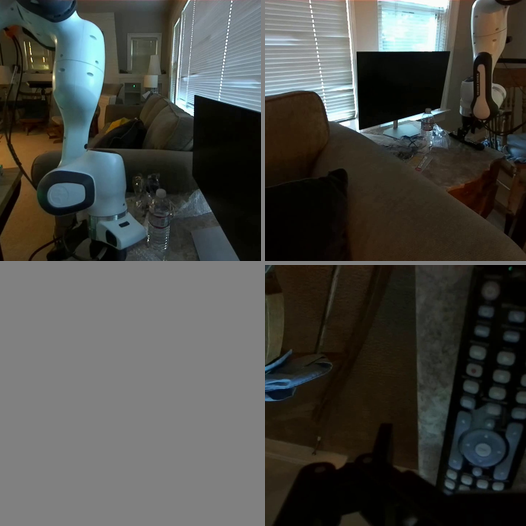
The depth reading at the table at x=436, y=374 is 18 cm.
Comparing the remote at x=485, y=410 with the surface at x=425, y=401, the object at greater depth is the surface at x=425, y=401.
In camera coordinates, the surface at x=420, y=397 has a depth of 19 cm.
